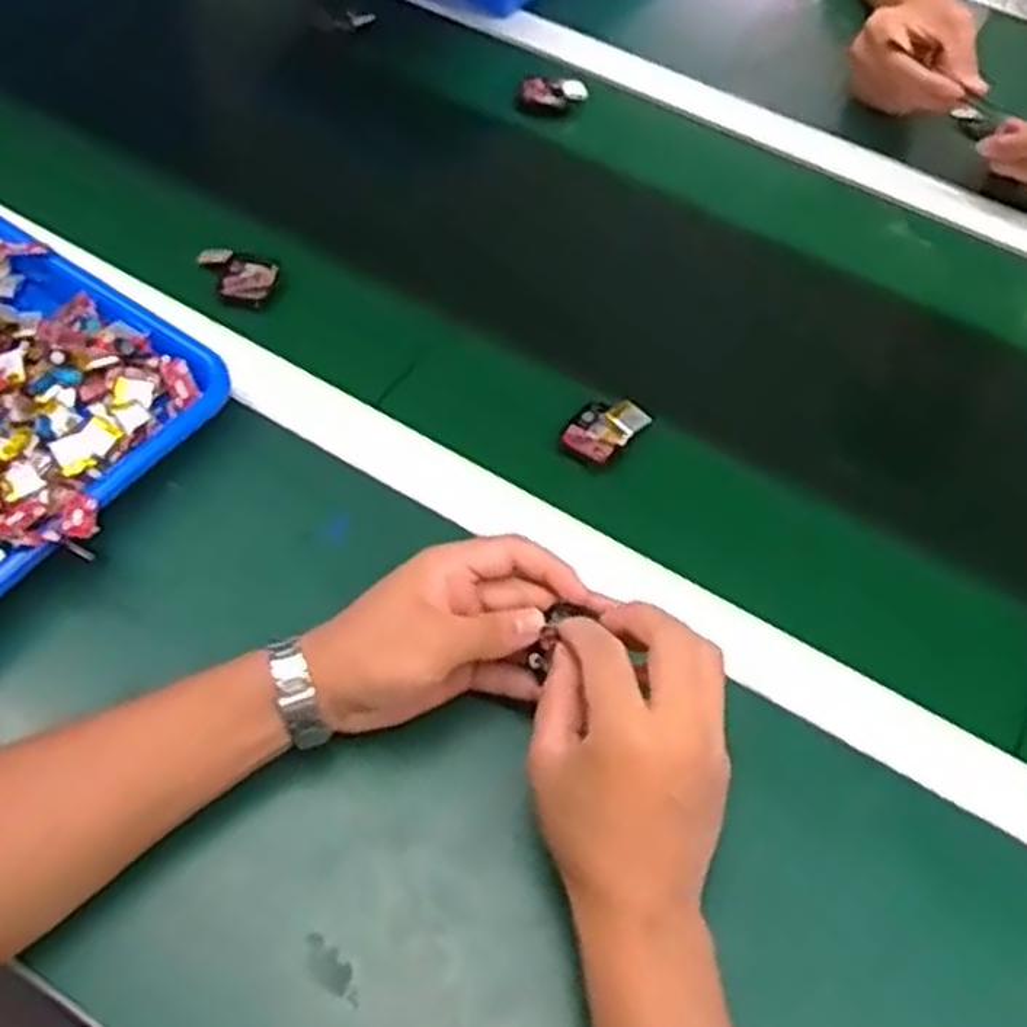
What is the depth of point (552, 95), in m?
0.812
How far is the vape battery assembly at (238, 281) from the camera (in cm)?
68.1
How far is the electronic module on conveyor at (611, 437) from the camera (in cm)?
62.6
